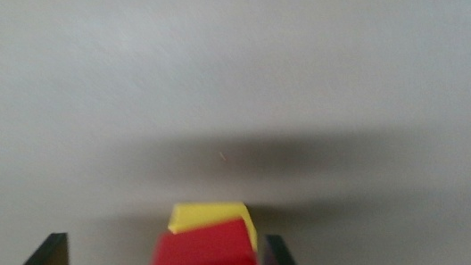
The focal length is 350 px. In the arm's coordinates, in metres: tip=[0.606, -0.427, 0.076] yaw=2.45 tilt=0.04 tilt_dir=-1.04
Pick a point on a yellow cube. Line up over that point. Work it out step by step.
Yellow cube: pixel (188, 215)
Where the gripper would land: (178, 194)
Gap right in the picture ≈ 0.007 m
Gap up in the picture ≈ -0.012 m
Picture right, in the arm's axes = (cos(yaw), sin(yaw)) = (cos(2.45), sin(2.45)) = (-0.770, 0.638)
Picture up, in the arm's axes = (-sin(yaw), cos(yaw)) = (-0.638, -0.770)
Move = gap right × picture right + gap up × picture up = 0.007 × (-0.770, 0.638) + (-0.012) × (-0.638, -0.770) = (0.002, 0.014) m
Target = tip + move = (0.606, -0.427) + (0.002, 0.014) = (0.608, -0.413) m
Distance to move = √(0.002² + 0.014²) = 0.014 m
Lined up to begin with (within 0.02 m)? 0.014 < 0.02, so yes
